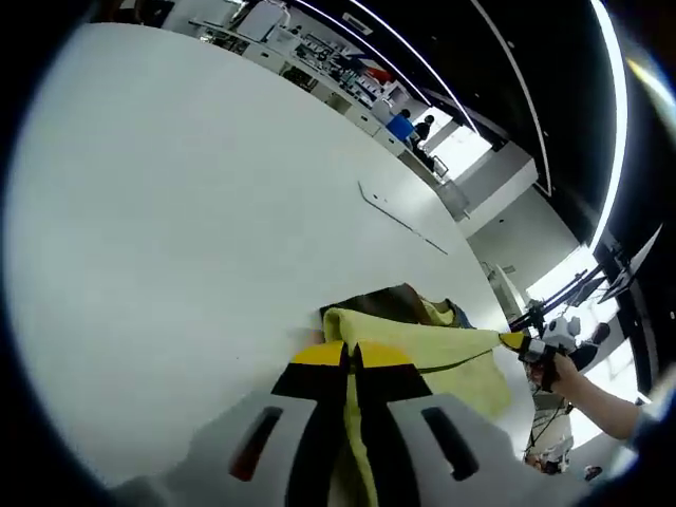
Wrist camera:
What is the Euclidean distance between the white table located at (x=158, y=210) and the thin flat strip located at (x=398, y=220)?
35.7 cm

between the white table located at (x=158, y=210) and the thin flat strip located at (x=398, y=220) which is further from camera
the thin flat strip

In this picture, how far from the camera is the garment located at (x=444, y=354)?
18.7 cm

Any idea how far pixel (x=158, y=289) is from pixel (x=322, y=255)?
13.5 cm

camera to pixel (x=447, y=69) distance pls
323.1 cm

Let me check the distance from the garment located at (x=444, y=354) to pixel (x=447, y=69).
535.3 cm

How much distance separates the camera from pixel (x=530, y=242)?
358.8 cm

